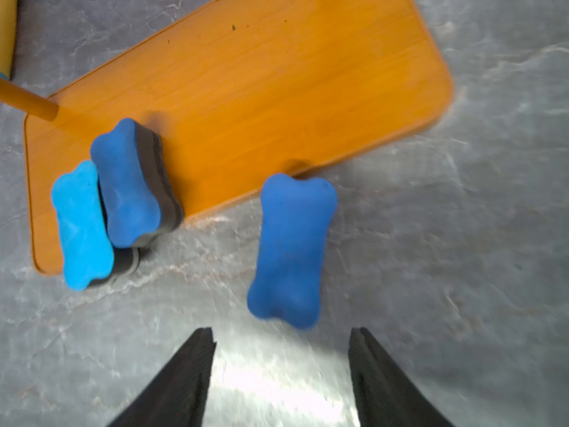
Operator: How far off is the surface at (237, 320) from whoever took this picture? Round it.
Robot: 15 centimetres.
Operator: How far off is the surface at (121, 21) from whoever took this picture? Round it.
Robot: 20 centimetres.
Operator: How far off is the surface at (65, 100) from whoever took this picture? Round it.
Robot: 19 centimetres.
